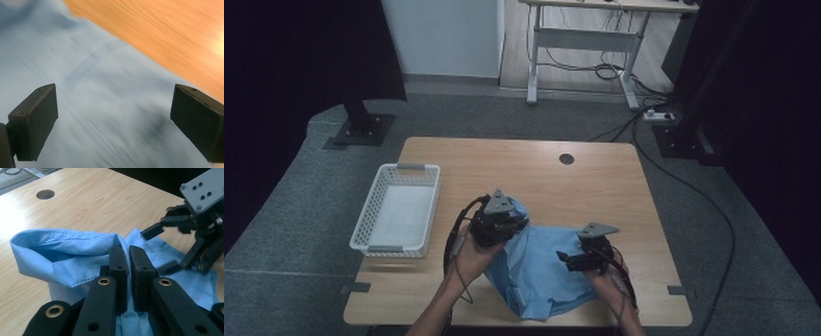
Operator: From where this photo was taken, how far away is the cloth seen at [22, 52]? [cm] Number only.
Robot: 16.1
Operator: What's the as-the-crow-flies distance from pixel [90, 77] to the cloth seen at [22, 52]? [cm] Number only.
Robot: 8.4
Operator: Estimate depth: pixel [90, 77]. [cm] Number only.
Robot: 15.0
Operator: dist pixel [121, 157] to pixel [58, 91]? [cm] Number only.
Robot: 7.9
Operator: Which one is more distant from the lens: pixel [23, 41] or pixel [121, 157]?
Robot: pixel [23, 41]
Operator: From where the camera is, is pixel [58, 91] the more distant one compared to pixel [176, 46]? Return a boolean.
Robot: false
